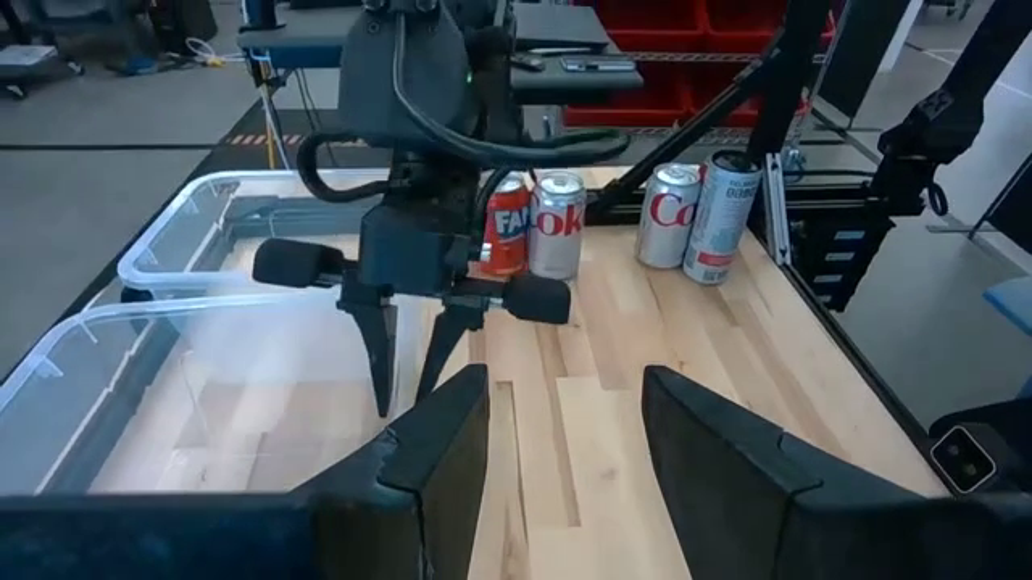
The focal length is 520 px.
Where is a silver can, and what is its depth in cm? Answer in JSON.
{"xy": [560, 194], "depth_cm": 58.6}
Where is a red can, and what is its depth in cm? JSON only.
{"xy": [507, 224], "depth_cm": 60.3}
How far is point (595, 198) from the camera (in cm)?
74.6
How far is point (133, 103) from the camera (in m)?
3.390
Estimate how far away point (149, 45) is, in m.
3.887
